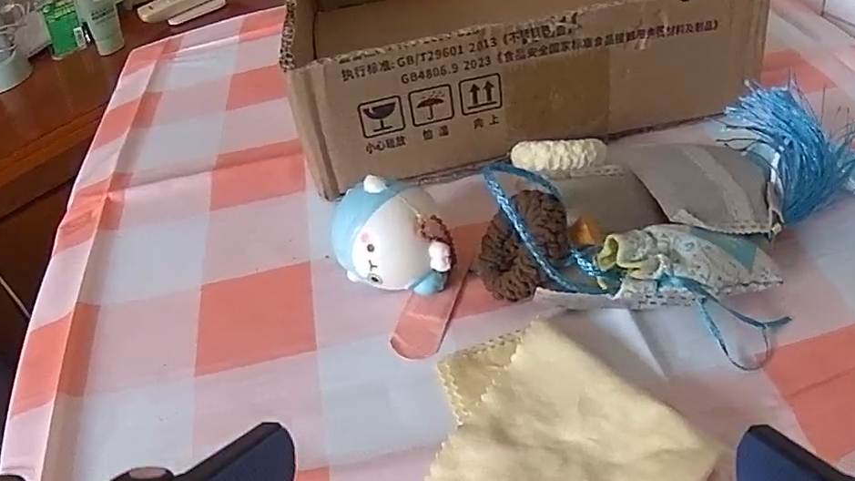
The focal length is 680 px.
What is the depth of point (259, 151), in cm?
36.6
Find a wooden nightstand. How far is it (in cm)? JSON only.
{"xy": [15, 148], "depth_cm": 51.0}
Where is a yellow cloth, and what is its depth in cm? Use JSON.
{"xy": [567, 477], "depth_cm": 21.1}
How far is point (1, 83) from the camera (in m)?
0.605
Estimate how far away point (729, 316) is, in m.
0.261
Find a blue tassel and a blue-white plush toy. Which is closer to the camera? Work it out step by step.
Blue tassel: at (809, 160), depth ≈ 28.3 cm
Blue-white plush toy: at (390, 239), depth ≈ 25.4 cm
Compare the depths: 25.4 < 28.3
Closer to the camera: blue-white plush toy
